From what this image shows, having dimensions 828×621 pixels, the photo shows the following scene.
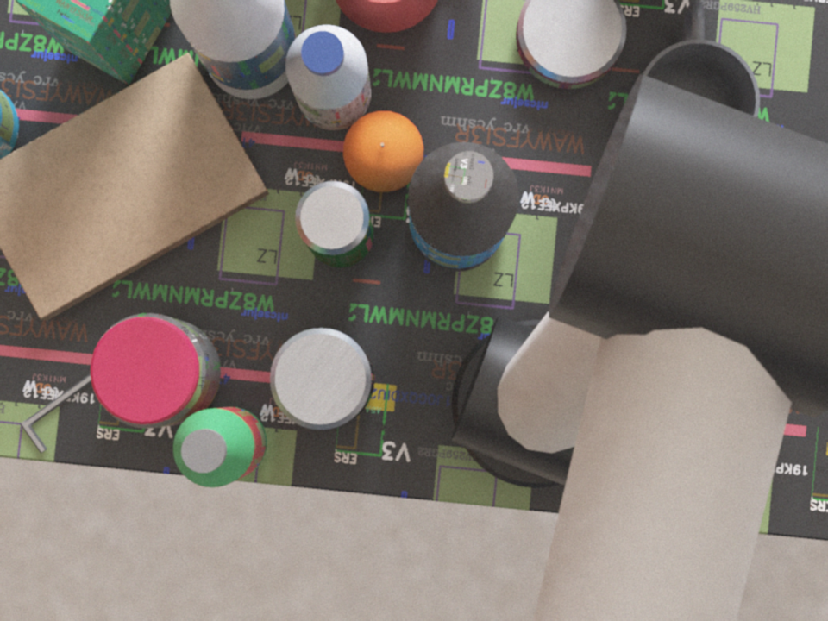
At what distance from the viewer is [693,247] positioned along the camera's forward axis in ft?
1.91

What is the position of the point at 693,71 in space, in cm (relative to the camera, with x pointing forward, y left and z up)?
(132.5, -22.3, 19.1)

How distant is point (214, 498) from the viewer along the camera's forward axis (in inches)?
87.96

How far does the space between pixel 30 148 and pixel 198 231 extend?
5.74 inches

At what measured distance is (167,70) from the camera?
1303 millimetres

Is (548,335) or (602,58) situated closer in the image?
(548,335)

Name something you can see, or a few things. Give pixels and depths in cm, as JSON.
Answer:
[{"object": "can", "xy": [322, 379], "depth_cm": 120.7}, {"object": "jar", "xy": [154, 371], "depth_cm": 119.7}]

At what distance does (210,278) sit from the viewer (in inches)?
52.02

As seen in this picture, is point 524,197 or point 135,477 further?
point 135,477

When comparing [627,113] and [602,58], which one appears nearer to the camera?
[627,113]

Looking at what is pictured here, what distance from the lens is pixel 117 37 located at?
4.022ft

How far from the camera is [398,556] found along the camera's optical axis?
223.0 centimetres

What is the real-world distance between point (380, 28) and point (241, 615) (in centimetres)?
112.8

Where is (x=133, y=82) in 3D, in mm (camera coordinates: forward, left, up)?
(1329, 225, 183)

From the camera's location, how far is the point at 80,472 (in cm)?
223.6

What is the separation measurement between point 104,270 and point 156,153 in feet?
0.33

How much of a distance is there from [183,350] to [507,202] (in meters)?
0.26

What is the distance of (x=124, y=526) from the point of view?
2.23 metres
